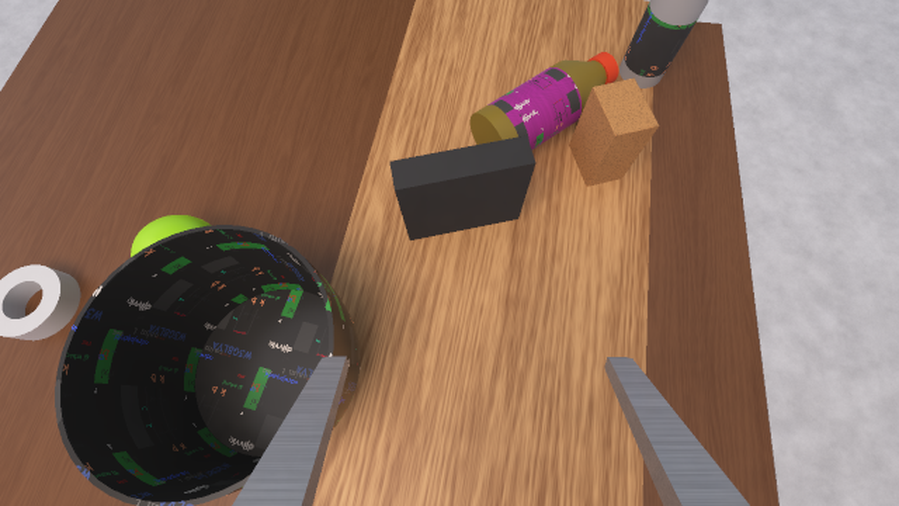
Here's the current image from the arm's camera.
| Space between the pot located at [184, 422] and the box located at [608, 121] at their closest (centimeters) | 23.2cm |
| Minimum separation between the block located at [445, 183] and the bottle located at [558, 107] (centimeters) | 1.9cm |
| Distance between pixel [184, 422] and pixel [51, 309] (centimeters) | 15.3cm |
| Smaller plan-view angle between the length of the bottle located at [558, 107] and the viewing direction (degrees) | 58 degrees |
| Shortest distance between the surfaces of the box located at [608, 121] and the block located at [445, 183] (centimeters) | 6.8cm |
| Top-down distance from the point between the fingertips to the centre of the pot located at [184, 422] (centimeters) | 15.1cm |
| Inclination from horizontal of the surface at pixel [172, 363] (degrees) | 81 degrees |
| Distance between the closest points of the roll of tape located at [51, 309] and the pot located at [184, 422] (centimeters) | 11.4cm |
